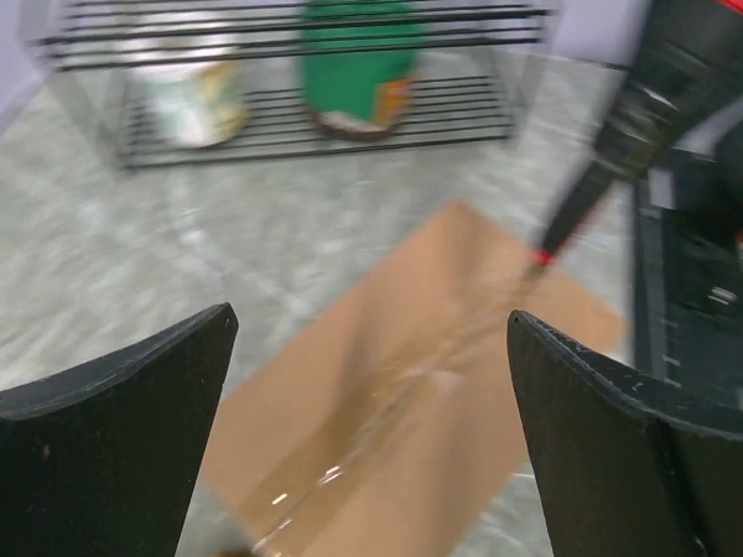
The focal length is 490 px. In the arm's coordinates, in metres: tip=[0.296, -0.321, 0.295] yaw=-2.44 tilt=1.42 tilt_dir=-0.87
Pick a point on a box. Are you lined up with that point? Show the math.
Box: pixel (370, 442)
Spot straight below the gripper: (377, 436)
Offset right in the image ≈ -0.004 m
Offset up in the image ≈ -0.003 m
Image right, in the arm's axes = (cos(yaw), sin(yaw)) = (cos(-2.44), sin(-2.44)) = (-0.764, -0.645)
Image up, in the arm's axes = (-sin(yaw), cos(yaw)) = (0.645, -0.764)
Move = offset right × image right + offset up × image up = -0.004 × (-0.764, -0.645) + (-0.003) × (0.645, -0.764) = (0.001, 0.005) m
Goal = tip + move = (0.296, -0.321) + (0.001, 0.005) = (0.297, -0.316) m
Distance to move = √(0.001² + 0.005²) = 0.005 m
Lined up (within 0.02 m)? 0.005 < 0.02, so yes
